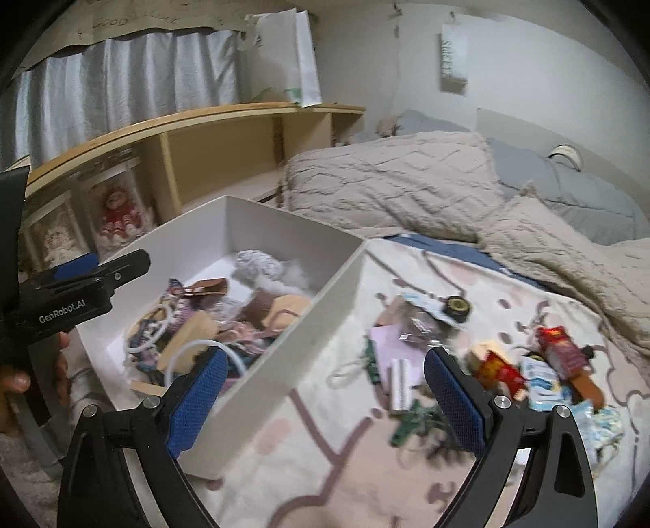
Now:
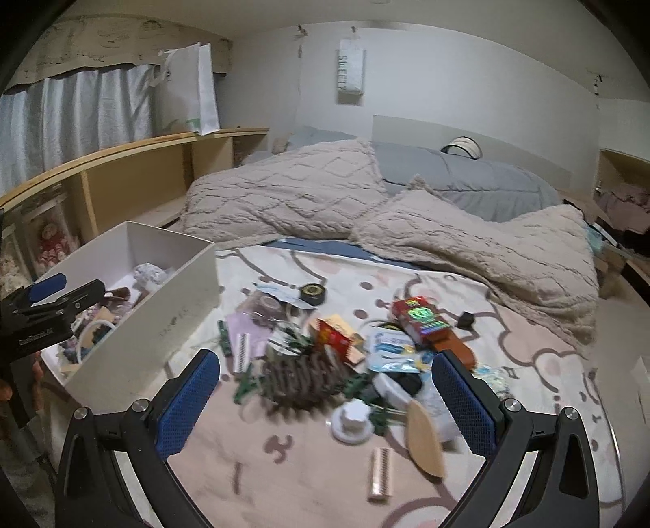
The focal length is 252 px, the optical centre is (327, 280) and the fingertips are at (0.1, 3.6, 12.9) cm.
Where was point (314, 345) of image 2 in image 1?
[476, 376]
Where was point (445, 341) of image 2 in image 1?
[579, 378]
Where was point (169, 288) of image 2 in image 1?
[326, 299]
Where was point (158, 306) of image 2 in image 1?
[310, 321]
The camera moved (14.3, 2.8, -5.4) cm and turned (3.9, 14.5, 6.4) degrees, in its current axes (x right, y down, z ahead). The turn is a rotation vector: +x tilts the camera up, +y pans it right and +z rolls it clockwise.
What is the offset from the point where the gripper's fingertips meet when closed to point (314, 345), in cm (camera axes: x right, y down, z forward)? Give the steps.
Same point in image 1: (476, 376)
Lens distortion: too large to triangulate
Depth by eye ≈ 33.1 cm
Right of the camera ≈ -1.8 cm
Down from the camera ≈ 8.9 cm
Offset = (right, down, depth) - fingertips = (-1.8, 8.9, 33.1) - (0.1, 3.6, 12.9) = (-1.9, 5.3, 20.2) cm
Is that point where the fingertips would close? no
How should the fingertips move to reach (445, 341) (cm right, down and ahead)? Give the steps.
Same point in image 1: (579, 378)
Lens distortion: too large to triangulate
Depth by eye ≈ 32.1 cm
Right of the camera ≈ 16.7 cm
Down from the camera ≈ 8.8 cm
Offset = (right, down, depth) - fingertips = (16.7, 8.8, 32.1) - (0.1, 3.6, 12.9) = (16.6, 5.2, 19.2) cm
Is that point where the fingertips would close? no
